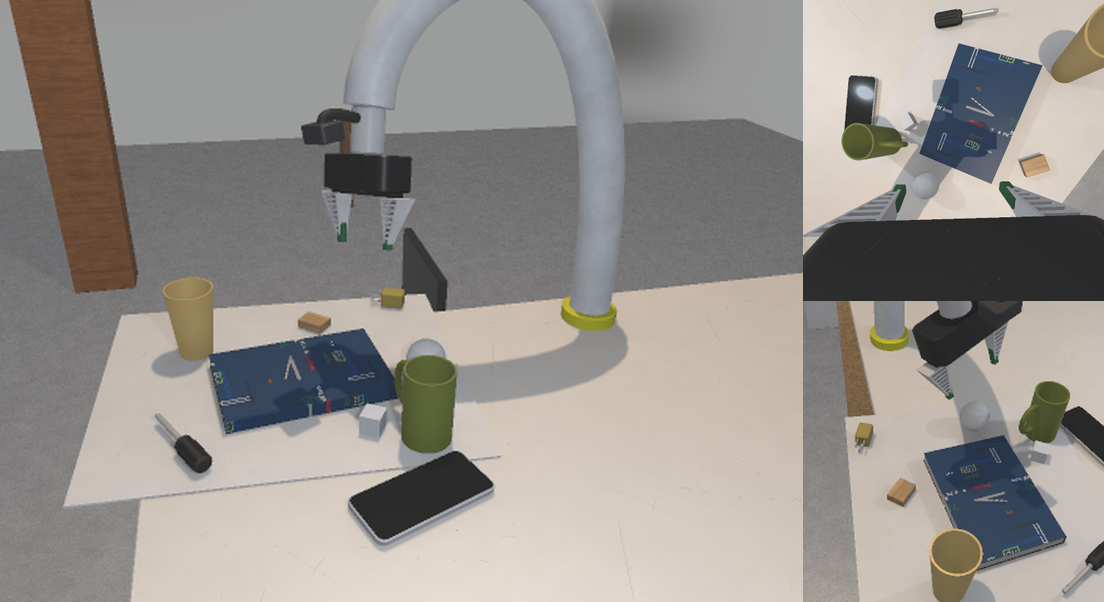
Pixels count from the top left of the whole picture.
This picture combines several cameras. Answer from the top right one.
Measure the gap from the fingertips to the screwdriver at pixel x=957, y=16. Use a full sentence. Measured from the fingertips, the screwdriver at pixel x=957, y=16 is 33.1 centimeters away.
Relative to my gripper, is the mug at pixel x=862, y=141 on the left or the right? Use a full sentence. Relative to the gripper, the mug at pixel x=862, y=141 is on the left.
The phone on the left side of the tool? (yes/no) yes
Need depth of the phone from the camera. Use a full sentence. Judging by eye, the phone is 36.9 centimeters from the camera.
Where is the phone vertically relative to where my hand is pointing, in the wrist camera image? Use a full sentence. The up/down move of the end effector in its own frame that lines it up with the phone is 8.7 centimeters up.
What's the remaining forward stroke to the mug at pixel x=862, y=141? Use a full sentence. Looking down the gripper's axis, the fingertips are behind the mug at pixel x=862, y=141 by 18.5 centimeters.
